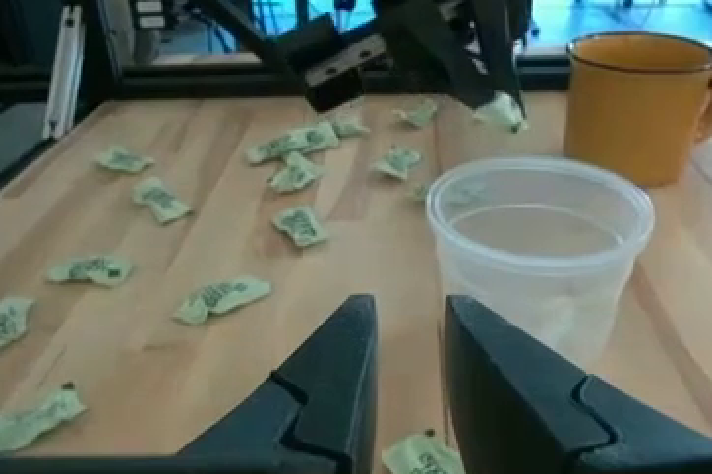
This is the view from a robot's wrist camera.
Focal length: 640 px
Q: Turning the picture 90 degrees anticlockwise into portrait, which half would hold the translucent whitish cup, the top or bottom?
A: top
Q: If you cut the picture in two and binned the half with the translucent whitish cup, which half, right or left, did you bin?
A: right
